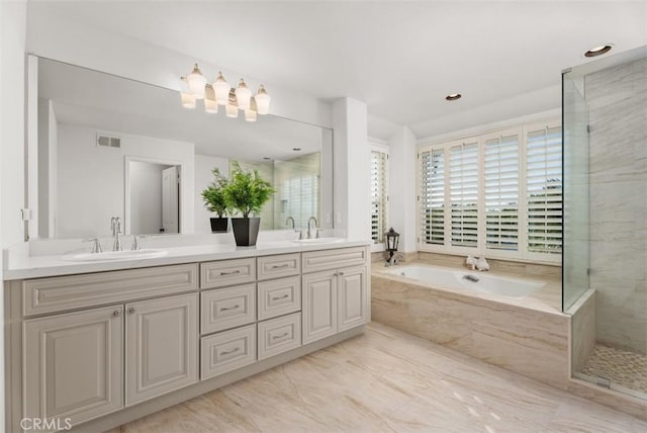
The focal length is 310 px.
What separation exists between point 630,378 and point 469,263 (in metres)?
1.67

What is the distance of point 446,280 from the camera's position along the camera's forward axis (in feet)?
11.6

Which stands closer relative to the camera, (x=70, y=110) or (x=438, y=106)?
(x=70, y=110)

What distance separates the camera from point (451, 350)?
2.53 meters

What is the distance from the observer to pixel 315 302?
2.42 m

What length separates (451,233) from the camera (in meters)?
3.84

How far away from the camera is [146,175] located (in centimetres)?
213

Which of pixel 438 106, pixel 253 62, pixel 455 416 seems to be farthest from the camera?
pixel 438 106

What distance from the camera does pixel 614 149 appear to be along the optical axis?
235 centimetres

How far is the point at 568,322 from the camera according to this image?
1.97 m

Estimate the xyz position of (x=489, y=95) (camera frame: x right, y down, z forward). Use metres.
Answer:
(1.63, -1.18, 3.00)

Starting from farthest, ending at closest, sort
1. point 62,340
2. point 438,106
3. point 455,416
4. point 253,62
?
point 438,106, point 253,62, point 455,416, point 62,340

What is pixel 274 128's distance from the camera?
110 inches

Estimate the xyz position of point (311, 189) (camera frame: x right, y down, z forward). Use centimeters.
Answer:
(-12, -27, 310)

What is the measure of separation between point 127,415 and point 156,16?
2262 millimetres

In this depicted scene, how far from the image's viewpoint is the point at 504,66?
2.43 meters

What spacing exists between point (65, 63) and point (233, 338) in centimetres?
195

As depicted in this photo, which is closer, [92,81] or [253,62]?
[92,81]

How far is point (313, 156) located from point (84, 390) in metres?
2.42

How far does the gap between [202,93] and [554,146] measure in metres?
3.29

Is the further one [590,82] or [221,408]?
[590,82]

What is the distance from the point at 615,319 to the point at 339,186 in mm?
2510

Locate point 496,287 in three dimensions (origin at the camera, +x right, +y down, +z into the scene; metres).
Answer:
(1.81, 0.75, 3.20)
